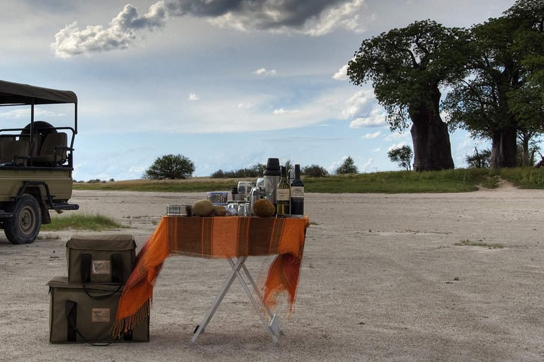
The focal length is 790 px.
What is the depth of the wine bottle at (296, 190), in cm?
604.3
